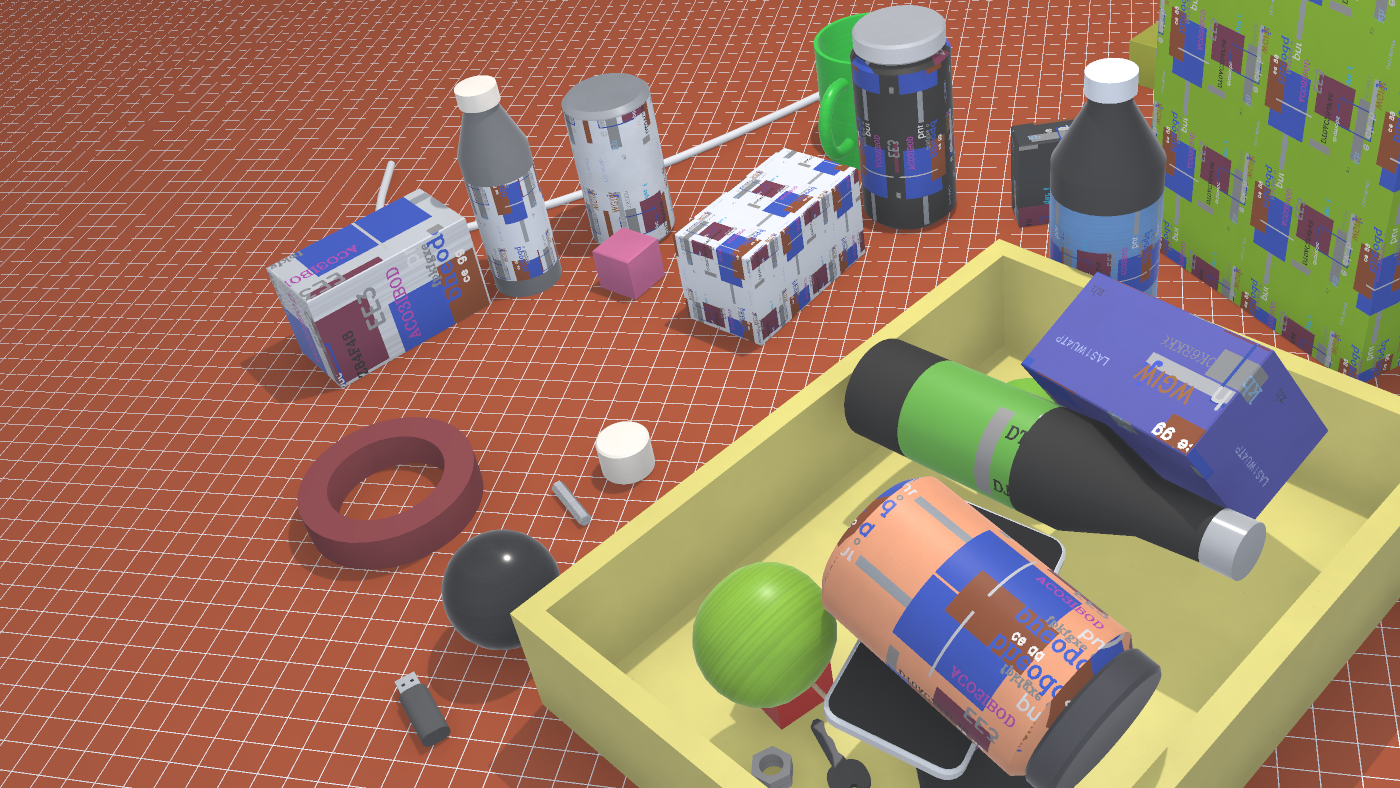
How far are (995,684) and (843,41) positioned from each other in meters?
0.682

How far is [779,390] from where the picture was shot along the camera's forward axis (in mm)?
923

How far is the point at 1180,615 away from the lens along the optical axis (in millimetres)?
730

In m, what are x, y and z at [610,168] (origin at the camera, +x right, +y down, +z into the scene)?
(-0.066, -0.166, 1.025)

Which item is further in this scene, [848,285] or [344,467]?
[848,285]

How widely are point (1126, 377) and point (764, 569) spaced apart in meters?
0.206

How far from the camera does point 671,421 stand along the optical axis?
3.004ft

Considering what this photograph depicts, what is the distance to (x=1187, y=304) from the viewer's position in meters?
0.927

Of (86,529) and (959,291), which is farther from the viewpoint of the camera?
(86,529)

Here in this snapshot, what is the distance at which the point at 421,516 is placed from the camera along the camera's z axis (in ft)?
2.777

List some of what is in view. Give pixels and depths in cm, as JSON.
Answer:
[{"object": "box", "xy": [380, 286], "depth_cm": 98.0}, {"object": "cylinder", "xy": [625, 452], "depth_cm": 86.1}]

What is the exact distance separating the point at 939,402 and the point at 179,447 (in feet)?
1.788

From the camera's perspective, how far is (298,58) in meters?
1.446

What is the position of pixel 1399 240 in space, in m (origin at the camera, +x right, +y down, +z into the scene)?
(0.393, -0.086, 0.781)

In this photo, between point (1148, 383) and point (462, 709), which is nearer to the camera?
point (1148, 383)

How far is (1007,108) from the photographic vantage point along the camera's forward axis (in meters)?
1.154

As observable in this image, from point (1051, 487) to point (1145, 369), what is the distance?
2.92 inches

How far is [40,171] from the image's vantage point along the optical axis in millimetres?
1337
